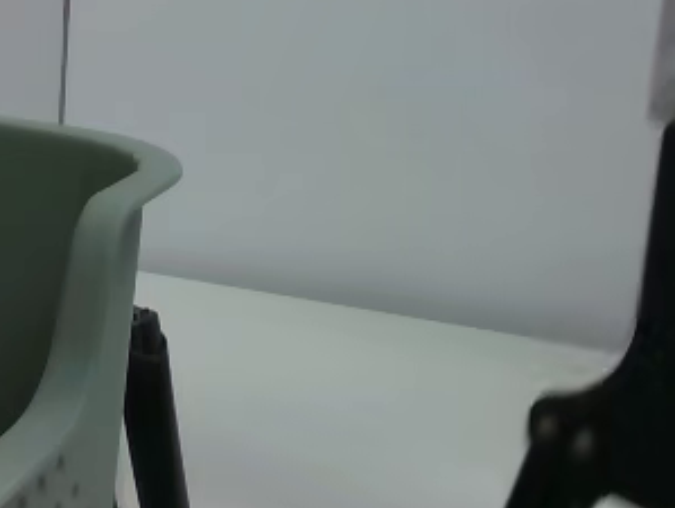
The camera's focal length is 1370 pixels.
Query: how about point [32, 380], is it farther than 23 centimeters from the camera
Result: yes
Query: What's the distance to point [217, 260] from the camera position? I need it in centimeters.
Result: 90
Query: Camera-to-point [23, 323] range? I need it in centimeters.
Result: 35
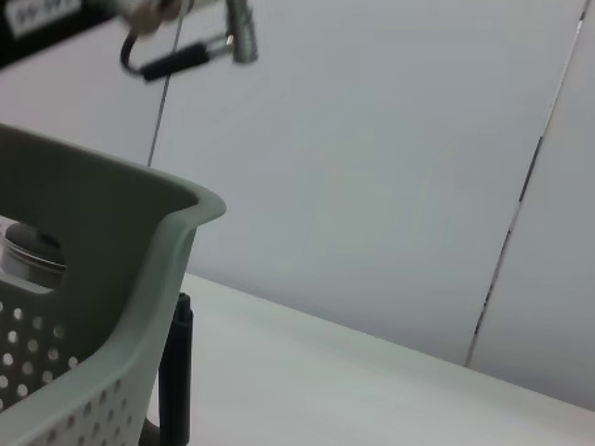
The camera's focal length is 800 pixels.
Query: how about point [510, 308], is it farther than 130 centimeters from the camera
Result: no
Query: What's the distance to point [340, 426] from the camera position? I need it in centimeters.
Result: 59
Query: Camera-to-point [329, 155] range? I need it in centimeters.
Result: 83
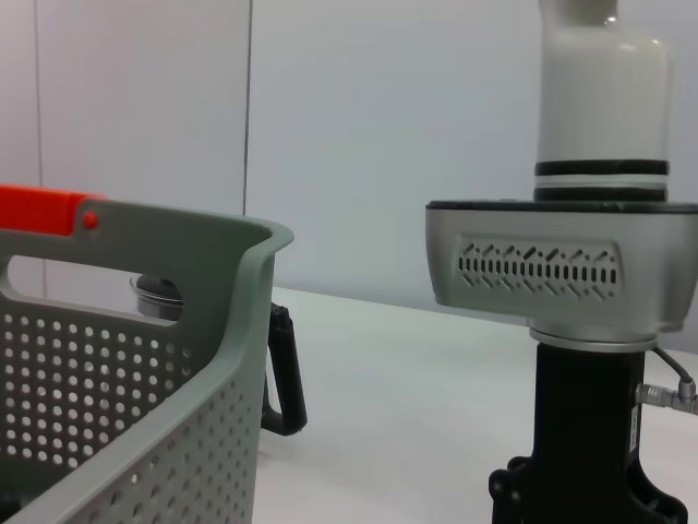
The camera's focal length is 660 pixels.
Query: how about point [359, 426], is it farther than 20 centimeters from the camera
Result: yes
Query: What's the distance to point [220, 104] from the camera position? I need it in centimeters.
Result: 84
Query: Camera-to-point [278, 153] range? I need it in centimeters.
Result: 87
